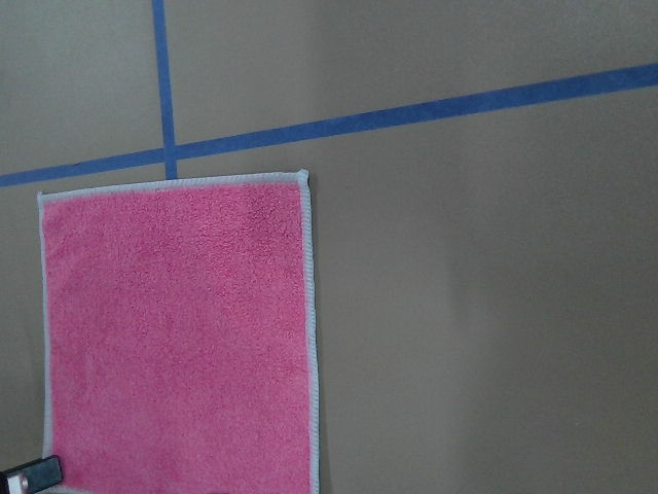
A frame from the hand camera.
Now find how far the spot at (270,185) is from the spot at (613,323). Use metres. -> 0.203 m
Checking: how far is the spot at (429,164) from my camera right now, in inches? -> 10.3 in
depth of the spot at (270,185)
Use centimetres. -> 30.0 cm
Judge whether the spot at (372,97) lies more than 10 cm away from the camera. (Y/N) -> Y
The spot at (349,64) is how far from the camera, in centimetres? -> 27.7 cm
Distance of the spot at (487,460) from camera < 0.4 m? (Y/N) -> Y
